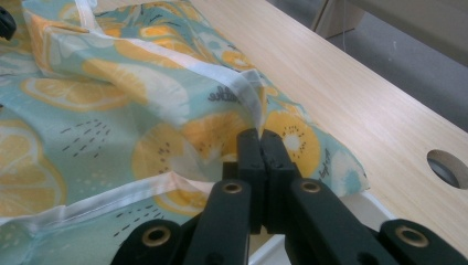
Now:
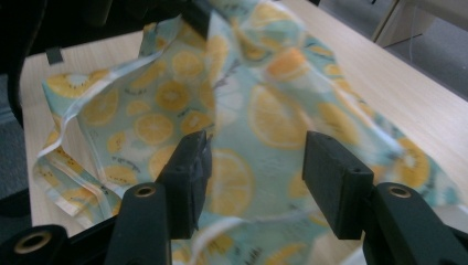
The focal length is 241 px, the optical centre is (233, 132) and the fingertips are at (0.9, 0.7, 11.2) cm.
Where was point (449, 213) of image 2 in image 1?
[357, 205]
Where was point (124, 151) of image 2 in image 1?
out of view
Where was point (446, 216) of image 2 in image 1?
[356, 209]
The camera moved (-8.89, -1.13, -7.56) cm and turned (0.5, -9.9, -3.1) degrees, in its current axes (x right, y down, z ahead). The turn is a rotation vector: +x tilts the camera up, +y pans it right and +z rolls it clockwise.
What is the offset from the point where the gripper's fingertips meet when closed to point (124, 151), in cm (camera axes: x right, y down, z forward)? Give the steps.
Same point in image 1: out of view, so can't triangulate
Estimated depth ≈ 27.8 cm
Right of the camera ≈ -12.7 cm
Down from the camera ≈ 2.3 cm
From the fingertips = (right, down, depth) - fingertips = (-12.7, 2.3, 27.8) - (0.9, 0.7, 11.2) = (-13.6, 1.6, 16.6) cm
Between the fingers? no
